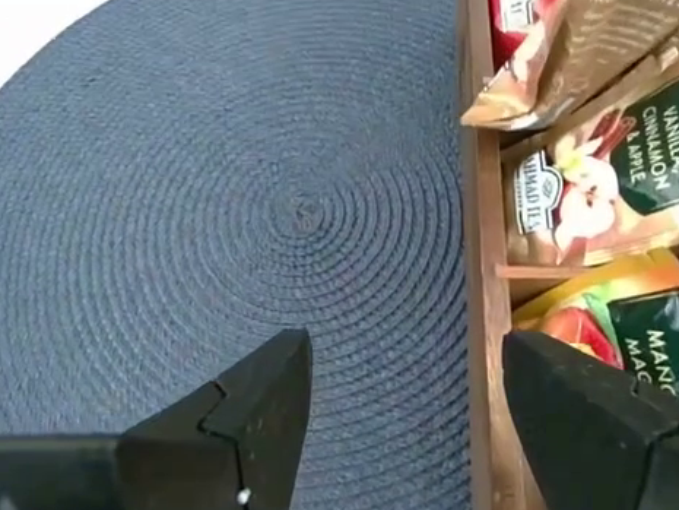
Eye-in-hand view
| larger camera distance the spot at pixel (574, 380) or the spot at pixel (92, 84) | the spot at pixel (92, 84) |
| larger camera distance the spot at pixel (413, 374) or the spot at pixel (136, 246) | the spot at pixel (136, 246) |
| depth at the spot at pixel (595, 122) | 14.8 centimeters |
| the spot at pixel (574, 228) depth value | 14.5 centimeters |
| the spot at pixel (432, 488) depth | 17.1 centimeters |
